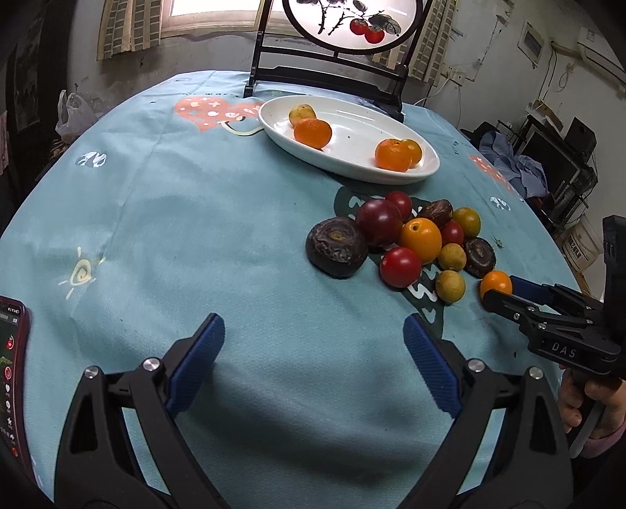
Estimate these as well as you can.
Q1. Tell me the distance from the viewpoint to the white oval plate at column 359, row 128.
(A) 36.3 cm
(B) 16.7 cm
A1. (A) 36.3 cm

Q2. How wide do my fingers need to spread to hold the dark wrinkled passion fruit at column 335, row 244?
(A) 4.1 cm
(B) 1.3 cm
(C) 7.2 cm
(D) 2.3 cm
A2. (A) 4.1 cm

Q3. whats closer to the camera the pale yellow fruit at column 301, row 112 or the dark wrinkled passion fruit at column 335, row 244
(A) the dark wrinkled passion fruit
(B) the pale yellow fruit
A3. (A) the dark wrinkled passion fruit

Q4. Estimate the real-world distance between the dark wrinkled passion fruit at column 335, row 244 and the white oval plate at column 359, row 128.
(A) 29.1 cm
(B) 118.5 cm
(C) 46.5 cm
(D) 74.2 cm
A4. (A) 29.1 cm

